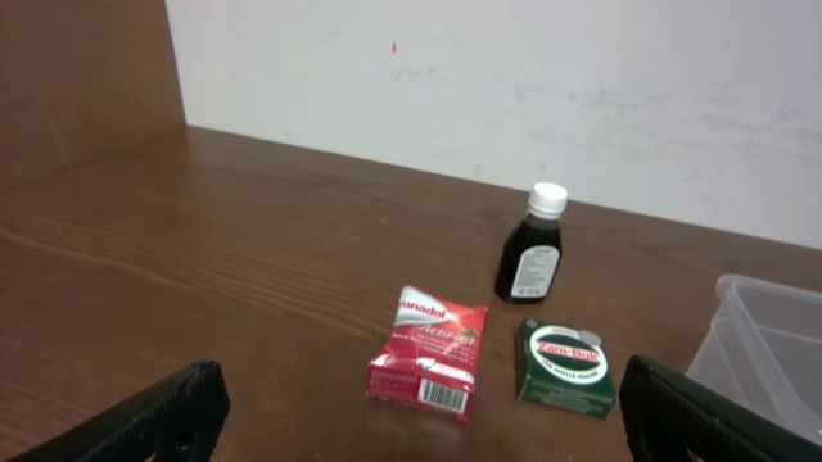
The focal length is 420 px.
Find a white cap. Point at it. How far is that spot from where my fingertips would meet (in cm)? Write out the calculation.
Where the fingertips would meet: pixel (410, 379), depth ≈ 9.5 cm
White cap: pixel (549, 194), depth ≈ 33.6 cm
Forward = object depth − fingertip depth = 33.6 − 9.5 = 24.1 cm
Right of the fingertips ≈ 10.9 cm
Down from the fingertips ≈ -6.4 cm
Distance = √(forward² + right² + down²) = √(24.1² + 10.9² + (-6.4)²) = 27.2 cm
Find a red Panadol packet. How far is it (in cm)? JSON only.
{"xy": [424, 365], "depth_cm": 26.7}
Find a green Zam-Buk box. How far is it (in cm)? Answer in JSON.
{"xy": [563, 374], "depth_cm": 28.6}
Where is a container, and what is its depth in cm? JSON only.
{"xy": [758, 361], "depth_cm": 21.6}
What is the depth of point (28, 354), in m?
0.287
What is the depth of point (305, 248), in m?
0.430
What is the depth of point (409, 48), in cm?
55.3
